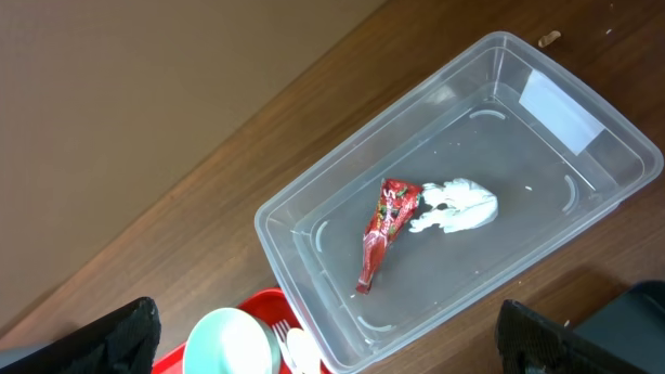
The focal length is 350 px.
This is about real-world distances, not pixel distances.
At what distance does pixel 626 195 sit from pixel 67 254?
715mm

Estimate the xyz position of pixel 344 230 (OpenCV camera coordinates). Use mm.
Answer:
(15, 54, 437)

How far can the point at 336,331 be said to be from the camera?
37.7 cm

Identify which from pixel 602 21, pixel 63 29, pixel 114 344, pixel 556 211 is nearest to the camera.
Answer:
pixel 114 344

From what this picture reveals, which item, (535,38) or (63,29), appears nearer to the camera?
(63,29)

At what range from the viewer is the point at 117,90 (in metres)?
0.391

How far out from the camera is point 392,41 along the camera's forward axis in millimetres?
493

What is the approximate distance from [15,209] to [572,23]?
72.0cm

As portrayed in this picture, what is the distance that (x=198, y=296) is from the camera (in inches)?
19.20

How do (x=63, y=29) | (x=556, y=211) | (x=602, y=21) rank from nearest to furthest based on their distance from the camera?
(x=63, y=29) → (x=556, y=211) → (x=602, y=21)

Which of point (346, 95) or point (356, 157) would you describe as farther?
point (346, 95)

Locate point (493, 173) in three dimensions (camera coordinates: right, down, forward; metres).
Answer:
(0.181, -0.015, 0.396)

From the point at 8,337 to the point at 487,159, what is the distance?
814 mm

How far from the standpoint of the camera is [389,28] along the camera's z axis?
1.644 feet

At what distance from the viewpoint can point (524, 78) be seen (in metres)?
0.349

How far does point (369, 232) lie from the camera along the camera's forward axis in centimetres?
40.5

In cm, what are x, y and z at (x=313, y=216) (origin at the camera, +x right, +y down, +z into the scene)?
(-2.4, 3.7, 44.8)

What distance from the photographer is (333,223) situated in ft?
1.458

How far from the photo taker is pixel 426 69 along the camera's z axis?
464 mm

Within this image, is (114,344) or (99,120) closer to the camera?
(114,344)

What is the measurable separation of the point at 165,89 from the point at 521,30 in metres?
0.444

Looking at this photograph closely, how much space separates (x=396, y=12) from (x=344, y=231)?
0.323m

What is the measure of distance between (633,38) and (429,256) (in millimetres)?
328
